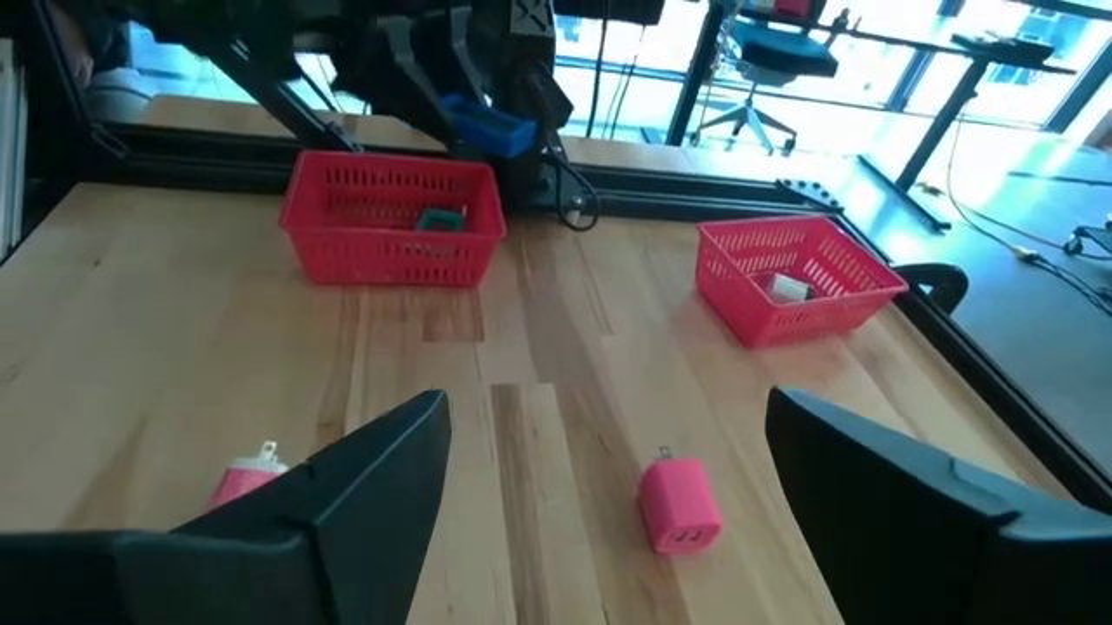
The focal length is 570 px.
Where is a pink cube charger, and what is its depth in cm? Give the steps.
Pixel: (681, 514)
Opposite edges: (664, 458), (692, 551)
Size in pixels = sqrt((692 - 664)^2 + (551 - 458)^2) = 97 px
Real size ≈ 5.1 cm
Depth = focal length * real size / size in pixels = 570 * 5.1 / 97 = 30.0 cm
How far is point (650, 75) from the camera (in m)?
3.11
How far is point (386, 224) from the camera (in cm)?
48.7
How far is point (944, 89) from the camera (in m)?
3.33
